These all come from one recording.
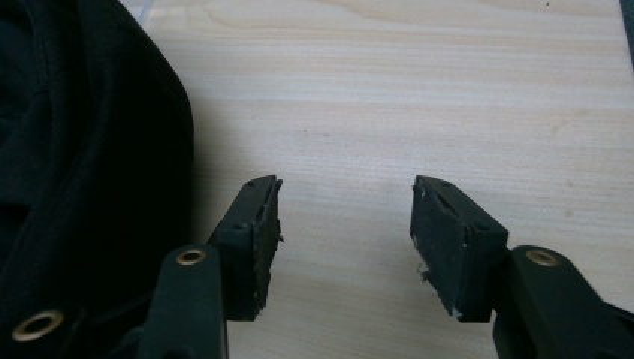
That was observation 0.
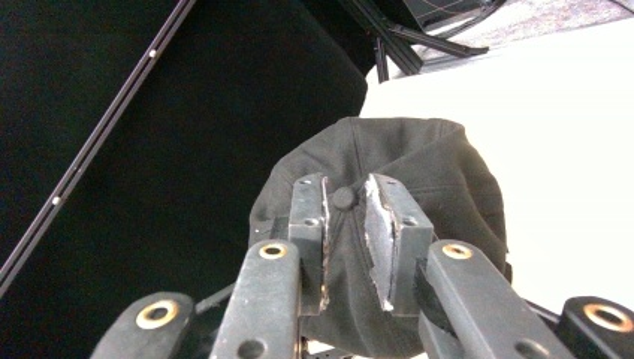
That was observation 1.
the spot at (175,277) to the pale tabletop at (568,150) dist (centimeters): 127
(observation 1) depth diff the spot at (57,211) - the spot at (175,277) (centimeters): -26
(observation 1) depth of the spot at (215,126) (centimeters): 125
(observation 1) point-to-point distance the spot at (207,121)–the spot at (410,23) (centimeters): 108
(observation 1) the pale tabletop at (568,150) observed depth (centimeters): 37
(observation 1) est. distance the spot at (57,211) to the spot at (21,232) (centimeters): 11
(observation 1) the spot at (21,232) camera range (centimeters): 97
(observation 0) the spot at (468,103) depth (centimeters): 14
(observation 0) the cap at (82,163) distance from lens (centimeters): 9
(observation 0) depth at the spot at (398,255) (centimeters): 13
